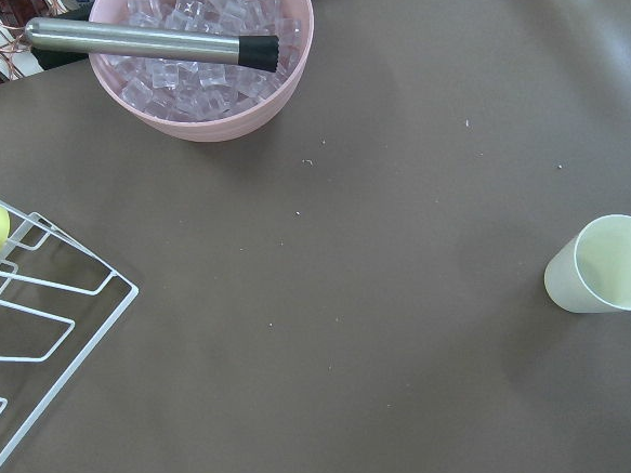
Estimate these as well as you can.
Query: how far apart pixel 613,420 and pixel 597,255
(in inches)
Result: Roughly 5.7 in.
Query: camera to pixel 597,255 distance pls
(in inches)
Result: Roughly 18.1 in.
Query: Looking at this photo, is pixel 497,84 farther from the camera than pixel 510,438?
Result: yes
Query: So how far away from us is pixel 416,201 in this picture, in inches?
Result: The depth is 19.6 in.
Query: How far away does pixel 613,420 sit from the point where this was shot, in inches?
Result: I'd estimate 17.1 in.
